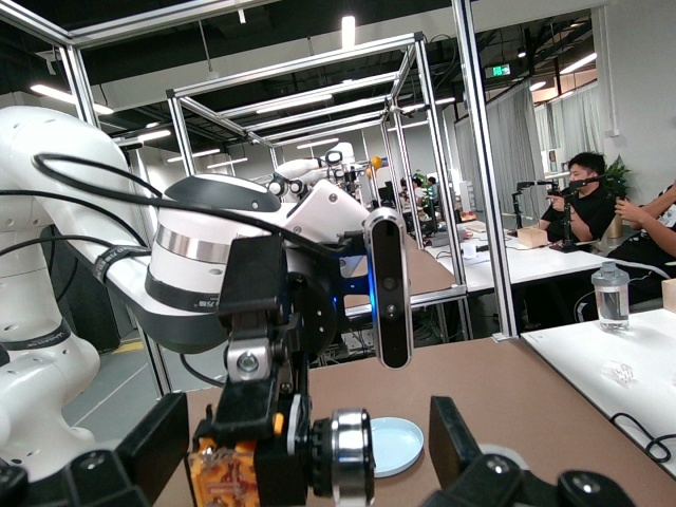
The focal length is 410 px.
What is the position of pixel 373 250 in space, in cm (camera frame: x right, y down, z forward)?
(2.1, -0.3, 26.9)

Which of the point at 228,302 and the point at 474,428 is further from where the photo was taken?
the point at 474,428

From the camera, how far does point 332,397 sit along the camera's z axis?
1147 mm

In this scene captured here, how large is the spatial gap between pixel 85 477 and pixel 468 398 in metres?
1.018

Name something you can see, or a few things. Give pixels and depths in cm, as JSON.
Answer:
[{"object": "switch", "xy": [284, 461], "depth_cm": 18.8}]

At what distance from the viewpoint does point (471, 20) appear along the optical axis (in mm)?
1142

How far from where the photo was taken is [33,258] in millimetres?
609

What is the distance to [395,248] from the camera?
27.0 centimetres

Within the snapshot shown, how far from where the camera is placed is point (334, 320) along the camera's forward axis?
294mm

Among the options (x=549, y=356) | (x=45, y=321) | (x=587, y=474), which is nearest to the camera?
(x=587, y=474)

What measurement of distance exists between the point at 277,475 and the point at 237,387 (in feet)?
0.149

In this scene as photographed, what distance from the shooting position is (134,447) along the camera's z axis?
0.115 metres

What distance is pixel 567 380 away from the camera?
983mm

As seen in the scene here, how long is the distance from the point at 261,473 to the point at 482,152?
1188mm

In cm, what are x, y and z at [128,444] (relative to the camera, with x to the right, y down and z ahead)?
(-5.9, 5.3, 11.3)

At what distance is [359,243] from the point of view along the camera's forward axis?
294 millimetres

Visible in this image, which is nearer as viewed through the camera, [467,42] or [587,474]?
[587,474]

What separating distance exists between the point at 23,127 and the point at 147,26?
109.1 cm
